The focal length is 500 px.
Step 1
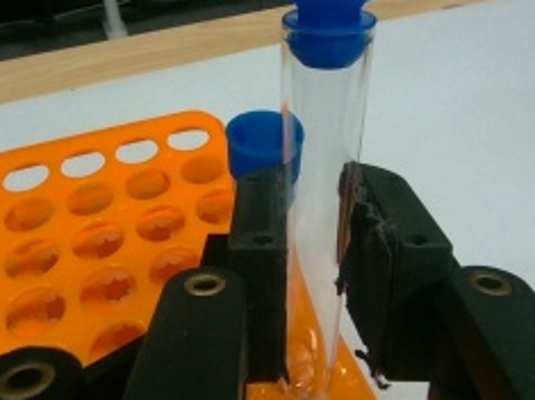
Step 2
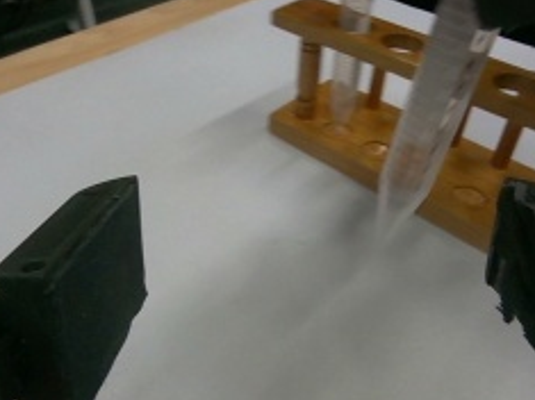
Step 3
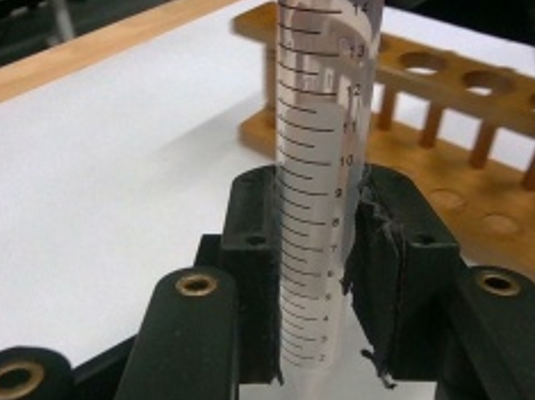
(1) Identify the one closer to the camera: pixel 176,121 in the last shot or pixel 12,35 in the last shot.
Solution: Looks like pixel 176,121 in the last shot.
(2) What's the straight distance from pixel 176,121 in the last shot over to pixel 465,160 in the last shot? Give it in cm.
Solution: Looks like 19.1 cm.
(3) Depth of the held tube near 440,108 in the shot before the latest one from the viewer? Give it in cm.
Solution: Close to 13.7 cm.
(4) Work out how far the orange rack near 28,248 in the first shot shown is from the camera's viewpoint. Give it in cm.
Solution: The orange rack near 28,248 in the first shot shown sits about 17.6 cm away.
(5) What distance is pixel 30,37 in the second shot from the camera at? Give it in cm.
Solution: Its depth is about 178.4 cm.
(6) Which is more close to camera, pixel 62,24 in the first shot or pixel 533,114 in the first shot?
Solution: Pixel 533,114 in the first shot sits closer.
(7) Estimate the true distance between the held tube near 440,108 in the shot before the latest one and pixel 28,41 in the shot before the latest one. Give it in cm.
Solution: 194.2 cm
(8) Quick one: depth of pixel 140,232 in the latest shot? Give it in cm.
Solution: The camera is 26.8 cm from pixel 140,232 in the latest shot.
